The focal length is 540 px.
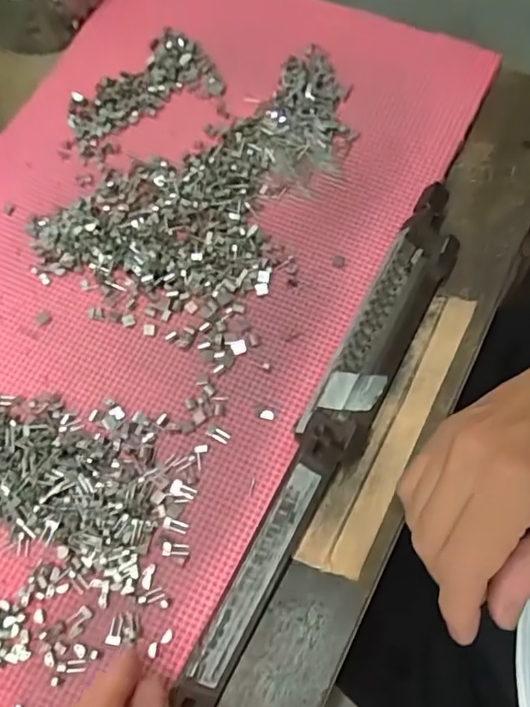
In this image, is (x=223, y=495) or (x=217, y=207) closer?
(x=223, y=495)

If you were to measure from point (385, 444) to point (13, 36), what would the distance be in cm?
38.7

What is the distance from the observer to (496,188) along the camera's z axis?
361 millimetres

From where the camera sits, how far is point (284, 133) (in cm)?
37.2

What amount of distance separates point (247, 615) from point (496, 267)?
24.9 cm

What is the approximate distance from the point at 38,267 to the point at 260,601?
0.235m

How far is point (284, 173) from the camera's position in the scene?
1.186 ft

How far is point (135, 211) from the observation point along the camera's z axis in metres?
0.360

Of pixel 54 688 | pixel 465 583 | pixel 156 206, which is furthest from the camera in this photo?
pixel 156 206

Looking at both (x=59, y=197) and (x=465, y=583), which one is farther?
(x=59, y=197)

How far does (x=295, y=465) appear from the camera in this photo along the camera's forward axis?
258mm

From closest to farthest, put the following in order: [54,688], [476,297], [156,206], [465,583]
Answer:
[465,583]
[54,688]
[476,297]
[156,206]

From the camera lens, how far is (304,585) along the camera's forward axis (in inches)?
10.17

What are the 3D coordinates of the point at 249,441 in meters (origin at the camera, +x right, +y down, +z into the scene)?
(-0.007, 0.048, 0.284)

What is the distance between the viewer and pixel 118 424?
29.3 centimetres

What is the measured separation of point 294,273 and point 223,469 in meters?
0.123

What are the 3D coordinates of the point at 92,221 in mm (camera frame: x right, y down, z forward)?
(-101, -74, 358)

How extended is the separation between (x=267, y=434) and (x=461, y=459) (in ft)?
0.372

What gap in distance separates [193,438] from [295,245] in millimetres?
131

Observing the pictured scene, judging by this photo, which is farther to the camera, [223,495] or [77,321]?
[77,321]

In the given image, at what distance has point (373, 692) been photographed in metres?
0.385

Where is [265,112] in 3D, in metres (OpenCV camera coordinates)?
(0.003, -0.147, 0.384)

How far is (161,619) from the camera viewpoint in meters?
0.245
